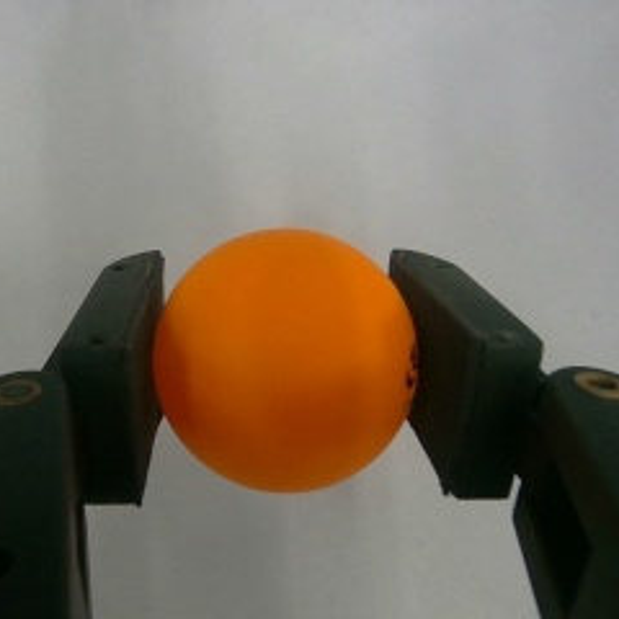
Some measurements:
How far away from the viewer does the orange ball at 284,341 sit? Close to 7.8 centimeters.
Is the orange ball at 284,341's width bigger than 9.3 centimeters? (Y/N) N
